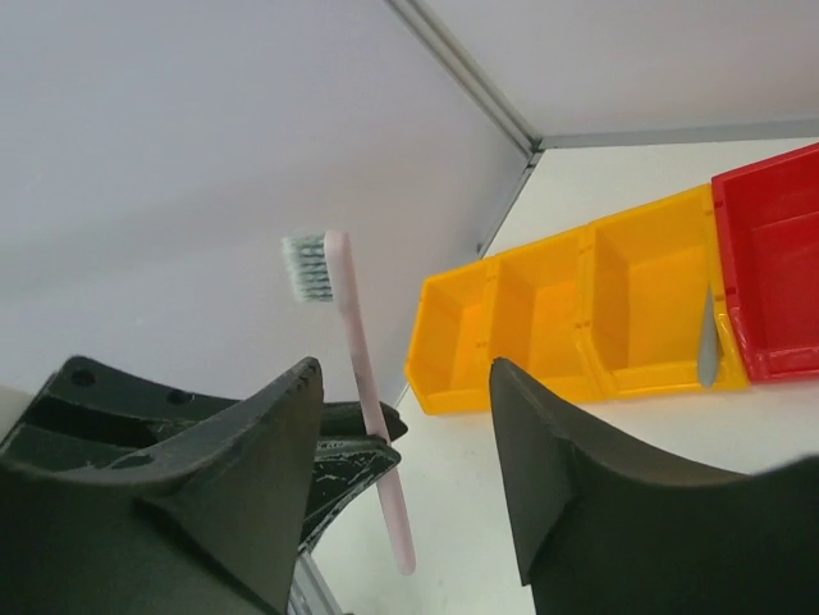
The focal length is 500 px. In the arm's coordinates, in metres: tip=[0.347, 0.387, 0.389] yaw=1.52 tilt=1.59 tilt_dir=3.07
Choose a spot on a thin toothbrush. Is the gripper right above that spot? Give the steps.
Thin toothbrush: pixel (320, 259)
Where the gripper would land: (406, 370)
Gap right in the image ~ 0.010 m (measured parallel to the ground, though from here the point appears left of the landing spot)
Gap up in the image ~ 0.008 m
Image right, in the arm's axes = (cos(yaw), sin(yaw)) = (cos(1.52), sin(1.52)) = (0.051, 0.999)
Image up, in the arm's axes = (-sin(yaw), cos(yaw)) = (-0.999, 0.051)
Move = gap right * image right + gap up * image up = 0.010 * (0.051, 0.999) + 0.008 * (-0.999, 0.051) = (-0.007, 0.010) m
Goal = tip + move = (0.347, 0.387) + (-0.007, 0.010) = (0.340, 0.397) m
Distance to move = sqrt((-0.007)**2 + 0.010**2) = 0.012 m
Lined up (within 0.02 m)? 0.012 < 0.02, so yes
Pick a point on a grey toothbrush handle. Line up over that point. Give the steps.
Grey toothbrush handle: pixel (709, 340)
Where the gripper would land: (406, 370)
Gap right in the image ~ 0.043 m
Gap up in the image ~ 0.165 m
Image right, in the arm's axes = (cos(yaw), sin(yaw)) = (cos(1.52), sin(1.52)) = (0.051, 0.999)
Image up, in the arm's axes = (-sin(yaw), cos(yaw)) = (-0.999, 0.051)
Move = gap right * image right + gap up * image up = 0.043 * (0.051, 0.999) + 0.165 * (-0.999, 0.051) = (-0.163, 0.051) m
Goal = tip + move = (0.347, 0.387) + (-0.163, 0.051) = (0.184, 0.438) m
Distance to move = sqrt((-0.163)**2 + 0.051**2) = 0.171 m
Already lined up (within 0.02 m)? 0.171 >= 0.02, so no
